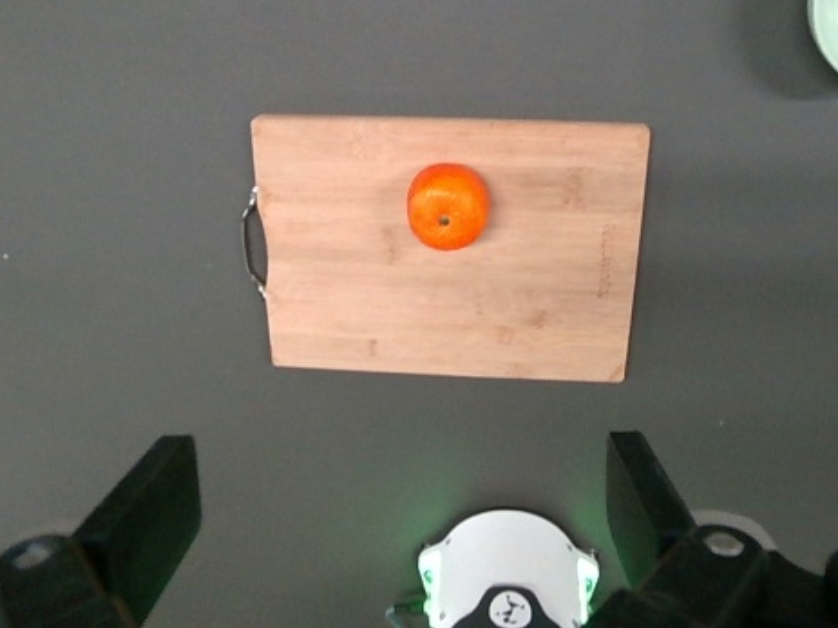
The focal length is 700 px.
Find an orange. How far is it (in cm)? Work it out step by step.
Pixel: (447, 207)
Endpoints: (448, 163), (448, 250)
Apparent span = 250 - 163 = 87 px
True span ~ 6.9 cm
Distance from the camera = focal length * true span / apparent span = 700 * 6.9 / 87 = 55.5 cm
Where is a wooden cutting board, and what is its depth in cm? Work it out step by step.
Pixel: (447, 312)
Endpoints: (266, 241), (635, 253)
Apparent span = sqrt((635 - 266)**2 + (253 - 241)**2) = 369 px
True span ~ 32.3 cm
Distance from the camera = focal length * true span / apparent span = 700 * 32.3 / 369 = 61.3 cm
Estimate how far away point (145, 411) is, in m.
0.70
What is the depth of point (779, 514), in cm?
69.0
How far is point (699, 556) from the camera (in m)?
0.10
